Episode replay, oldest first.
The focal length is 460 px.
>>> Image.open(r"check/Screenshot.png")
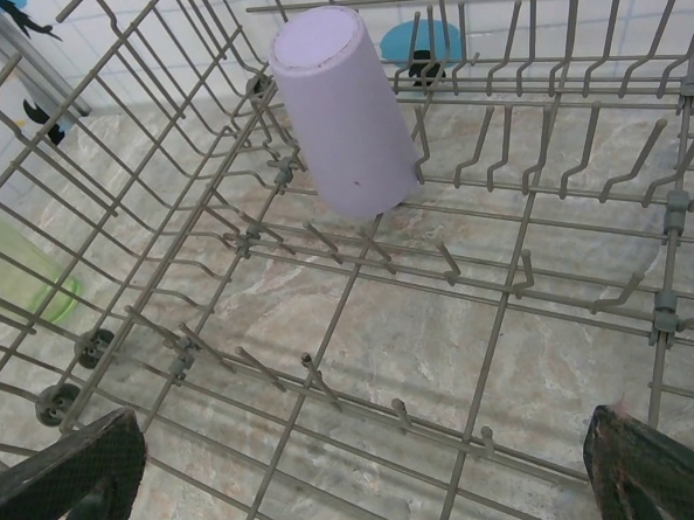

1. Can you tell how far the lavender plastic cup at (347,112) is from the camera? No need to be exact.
28 centimeters
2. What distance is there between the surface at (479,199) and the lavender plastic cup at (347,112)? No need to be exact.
16 centimeters
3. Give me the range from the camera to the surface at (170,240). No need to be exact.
48 centimeters
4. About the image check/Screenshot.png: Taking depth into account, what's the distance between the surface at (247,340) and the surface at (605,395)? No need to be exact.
27 centimeters
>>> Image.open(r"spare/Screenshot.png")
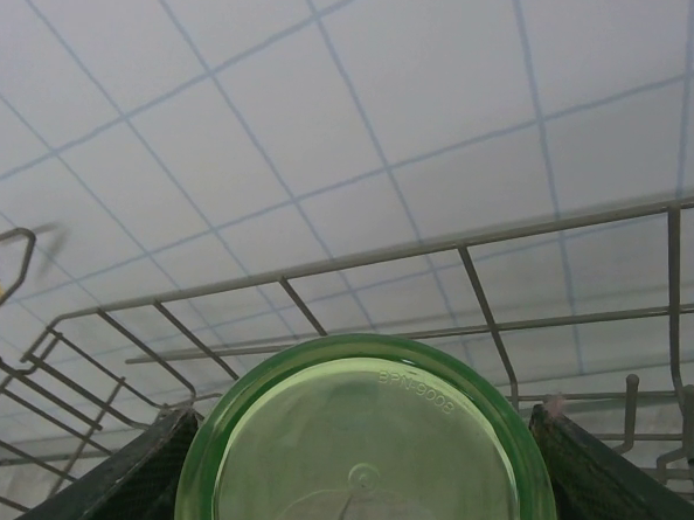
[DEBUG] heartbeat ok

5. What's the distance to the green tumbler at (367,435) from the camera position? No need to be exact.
9 centimeters
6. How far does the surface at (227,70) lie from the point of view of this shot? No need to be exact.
23 centimeters
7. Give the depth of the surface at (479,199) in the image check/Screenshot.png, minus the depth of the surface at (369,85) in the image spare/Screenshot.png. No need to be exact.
16 centimeters
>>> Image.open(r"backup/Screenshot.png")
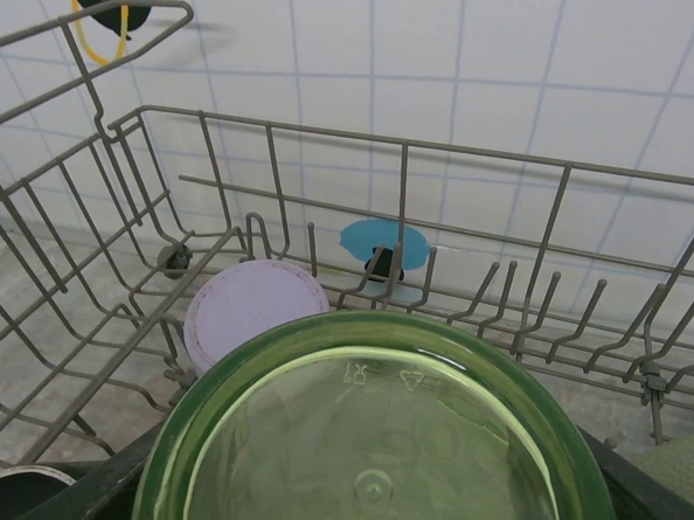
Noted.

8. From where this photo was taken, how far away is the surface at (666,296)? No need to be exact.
37 centimeters
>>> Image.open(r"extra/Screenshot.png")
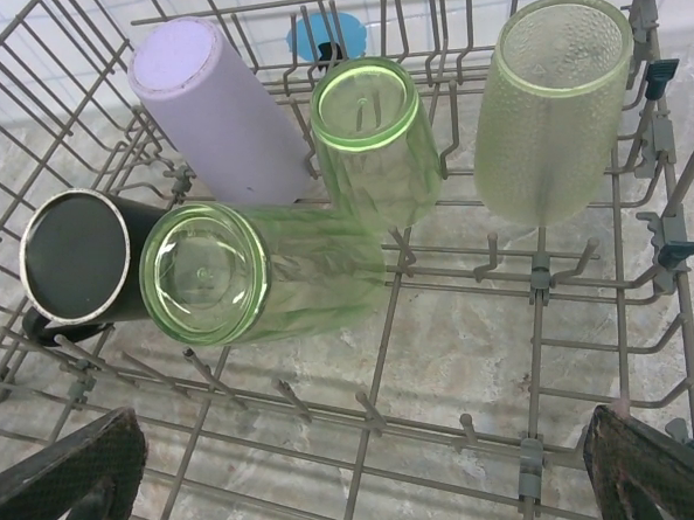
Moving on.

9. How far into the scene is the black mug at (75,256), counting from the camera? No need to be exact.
27 centimeters
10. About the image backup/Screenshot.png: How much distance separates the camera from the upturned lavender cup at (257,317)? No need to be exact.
19 centimeters
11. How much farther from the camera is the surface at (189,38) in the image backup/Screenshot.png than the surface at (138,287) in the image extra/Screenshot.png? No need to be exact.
10 centimeters
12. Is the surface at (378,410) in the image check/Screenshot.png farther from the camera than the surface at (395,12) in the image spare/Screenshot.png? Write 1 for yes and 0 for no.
1
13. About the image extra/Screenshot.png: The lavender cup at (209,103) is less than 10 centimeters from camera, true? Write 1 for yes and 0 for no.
0
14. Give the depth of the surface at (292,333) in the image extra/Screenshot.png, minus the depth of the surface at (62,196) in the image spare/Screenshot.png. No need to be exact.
-8 centimeters
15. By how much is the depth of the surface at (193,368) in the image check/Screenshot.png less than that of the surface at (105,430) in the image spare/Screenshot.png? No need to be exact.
11 centimeters
